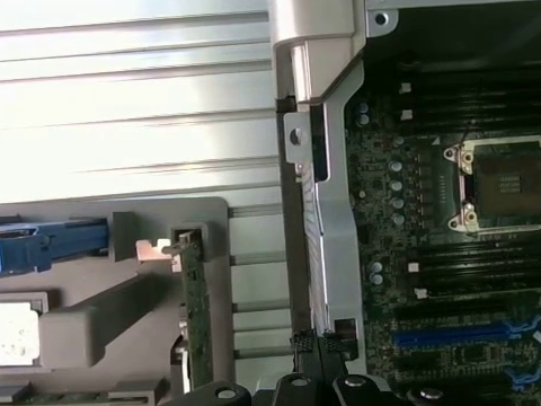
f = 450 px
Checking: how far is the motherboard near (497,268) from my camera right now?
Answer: From the viewpoint of this photo, the motherboard near (497,268) is 34.0cm away.
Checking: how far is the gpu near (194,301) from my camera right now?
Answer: From the viewpoint of this photo, the gpu near (194,301) is 30.3cm away.
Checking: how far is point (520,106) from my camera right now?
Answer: From the viewpoint of this photo, point (520,106) is 34.0cm away.
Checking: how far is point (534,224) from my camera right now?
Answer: From the viewpoint of this photo, point (534,224) is 34.0cm away.
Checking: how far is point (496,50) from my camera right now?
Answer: From the viewpoint of this photo, point (496,50) is 30.4cm away.
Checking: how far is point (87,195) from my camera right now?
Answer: From the viewpoint of this photo, point (87,195) is 37.6cm away.
